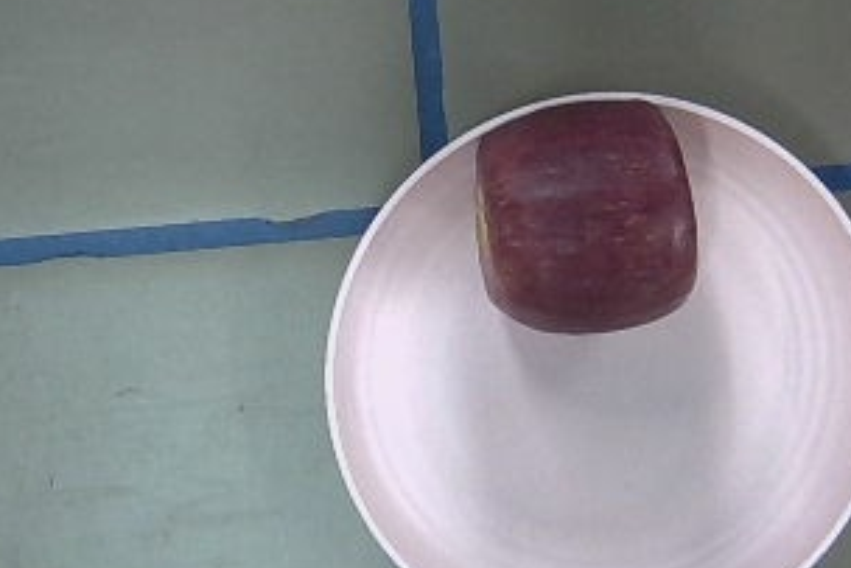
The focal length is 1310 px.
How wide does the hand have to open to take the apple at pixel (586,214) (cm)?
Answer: 6.7cm.
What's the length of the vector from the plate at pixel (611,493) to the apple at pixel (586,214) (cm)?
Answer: 13.6cm.
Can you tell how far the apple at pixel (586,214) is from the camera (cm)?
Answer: 39.3cm.
